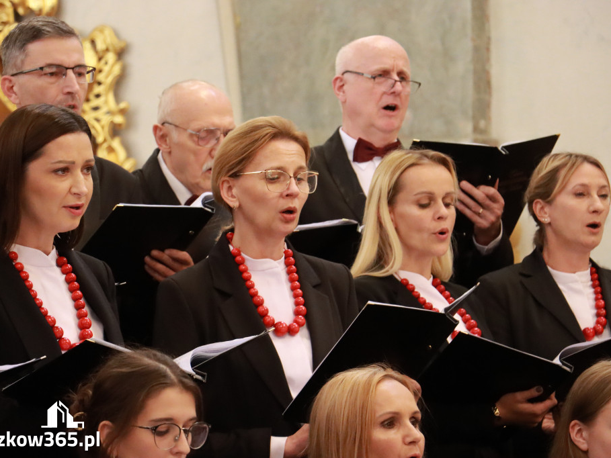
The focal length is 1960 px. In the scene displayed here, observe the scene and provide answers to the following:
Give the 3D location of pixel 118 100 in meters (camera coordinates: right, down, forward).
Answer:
(-1.03, -0.71, 10.84)

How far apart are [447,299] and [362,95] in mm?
2010

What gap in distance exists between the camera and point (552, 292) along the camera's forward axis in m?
6.63

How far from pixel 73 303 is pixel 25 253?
210 mm

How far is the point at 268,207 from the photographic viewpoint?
18.1 feet

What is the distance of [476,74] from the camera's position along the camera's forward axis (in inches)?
375

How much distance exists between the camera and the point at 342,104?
8454 millimetres

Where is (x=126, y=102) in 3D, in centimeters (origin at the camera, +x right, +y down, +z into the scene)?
(-98, -69, 1073)

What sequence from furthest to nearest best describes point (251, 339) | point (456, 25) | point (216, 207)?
point (456, 25) → point (216, 207) → point (251, 339)

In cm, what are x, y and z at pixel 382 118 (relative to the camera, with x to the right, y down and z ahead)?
(32, -46, 810)

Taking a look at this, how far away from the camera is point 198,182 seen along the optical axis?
25.7 feet

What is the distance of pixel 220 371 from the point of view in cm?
516

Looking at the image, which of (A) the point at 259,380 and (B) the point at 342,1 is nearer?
(A) the point at 259,380

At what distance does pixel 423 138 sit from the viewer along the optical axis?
953 cm

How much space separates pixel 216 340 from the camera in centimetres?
528

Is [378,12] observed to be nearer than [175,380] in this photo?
No

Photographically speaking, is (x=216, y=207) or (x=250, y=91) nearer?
(x=216, y=207)

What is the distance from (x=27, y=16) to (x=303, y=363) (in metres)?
5.94

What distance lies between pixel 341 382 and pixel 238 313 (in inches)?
25.5

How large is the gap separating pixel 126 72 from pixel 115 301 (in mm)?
5410

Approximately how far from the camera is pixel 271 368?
16.9 feet

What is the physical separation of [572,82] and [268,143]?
14.6 feet

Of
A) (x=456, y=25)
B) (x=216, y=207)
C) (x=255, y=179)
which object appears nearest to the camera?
(x=255, y=179)
